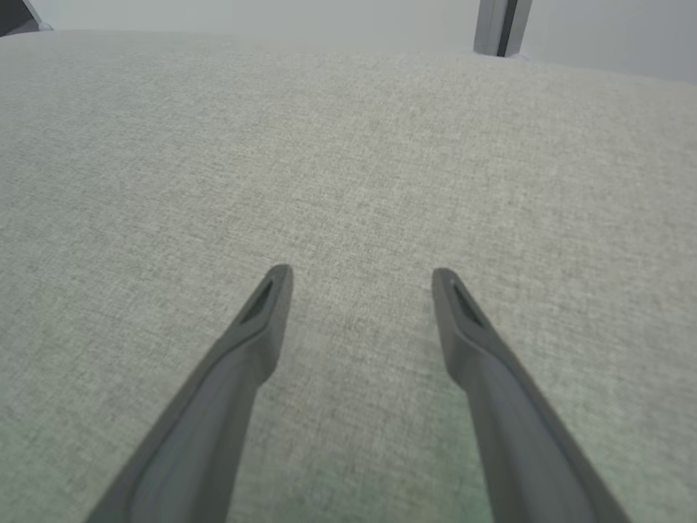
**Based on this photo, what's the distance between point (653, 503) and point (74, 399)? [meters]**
About 0.165 metres

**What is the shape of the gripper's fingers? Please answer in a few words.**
Long, with tapered tips

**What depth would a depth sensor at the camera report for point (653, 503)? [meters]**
About 0.080 metres

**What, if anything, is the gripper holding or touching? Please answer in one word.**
Nothing

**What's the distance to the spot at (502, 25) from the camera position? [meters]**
About 0.454 metres

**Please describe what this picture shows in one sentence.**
Two grey gripper fingers extend over a bare, light grey, finely textured surface, with a pale backdrop and part of a grey metallic post visible at the top.

